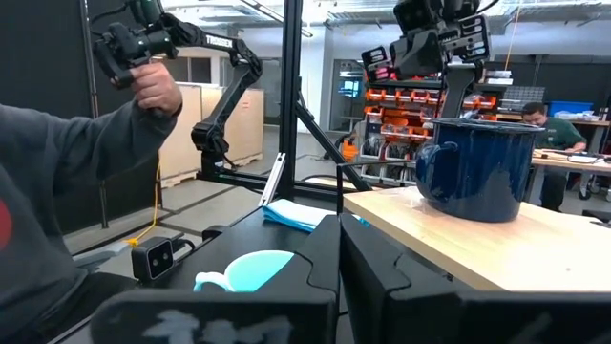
Scanning sideways across the image, starting from which edge, right or left, would the handle at (427, 176) turn up later?

left

An arm moving in from the image's right side grabs the first object it reaches horizontally. Which is it, the turquoise mug at (251, 270) or the dark navy mug at (474, 163)?

the dark navy mug

If you extend the line from the turquoise mug at (251, 270) through the dark navy mug at (474, 163) beyond the dark navy mug at (474, 163), does it keep heading left or right horizontally?

right

If the photo is trimmed a little at a time from the bottom, which of the dark navy mug at (474, 163) or the turquoise mug at (251, 270) gets cut off first?

the turquoise mug

